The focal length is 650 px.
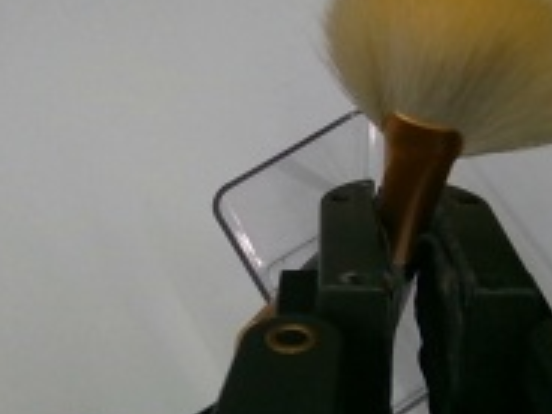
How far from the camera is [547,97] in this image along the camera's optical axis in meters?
0.081

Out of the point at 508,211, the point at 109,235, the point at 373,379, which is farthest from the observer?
the point at 109,235

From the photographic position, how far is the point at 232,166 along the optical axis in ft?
1.038

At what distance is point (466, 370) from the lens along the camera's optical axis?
7.5 centimetres

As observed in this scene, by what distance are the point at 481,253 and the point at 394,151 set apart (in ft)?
0.058

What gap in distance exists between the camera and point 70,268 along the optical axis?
31.1cm

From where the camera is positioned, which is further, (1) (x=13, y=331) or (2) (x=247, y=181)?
(1) (x=13, y=331)

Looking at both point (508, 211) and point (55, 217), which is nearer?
point (508, 211)

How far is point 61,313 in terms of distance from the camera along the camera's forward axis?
305 mm

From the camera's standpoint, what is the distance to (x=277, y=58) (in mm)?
332

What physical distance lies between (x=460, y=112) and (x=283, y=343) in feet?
0.120

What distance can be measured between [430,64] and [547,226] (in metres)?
0.235

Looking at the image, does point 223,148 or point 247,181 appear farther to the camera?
point 223,148

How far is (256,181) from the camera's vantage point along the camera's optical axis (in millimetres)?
205

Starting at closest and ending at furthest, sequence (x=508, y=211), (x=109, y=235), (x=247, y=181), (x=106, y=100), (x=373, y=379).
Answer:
1. (x=373, y=379)
2. (x=247, y=181)
3. (x=508, y=211)
4. (x=109, y=235)
5. (x=106, y=100)

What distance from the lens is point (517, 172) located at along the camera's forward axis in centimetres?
29.8

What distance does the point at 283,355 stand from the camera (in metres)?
0.070

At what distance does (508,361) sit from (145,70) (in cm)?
29.5

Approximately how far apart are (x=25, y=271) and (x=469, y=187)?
0.210m

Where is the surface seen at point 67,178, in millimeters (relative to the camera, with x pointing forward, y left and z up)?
(326, 100, 14)

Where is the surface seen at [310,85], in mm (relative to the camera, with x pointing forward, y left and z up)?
(325, -18, 61)

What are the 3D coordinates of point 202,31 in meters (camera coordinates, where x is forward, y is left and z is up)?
(0.343, 0.038, 0.092)
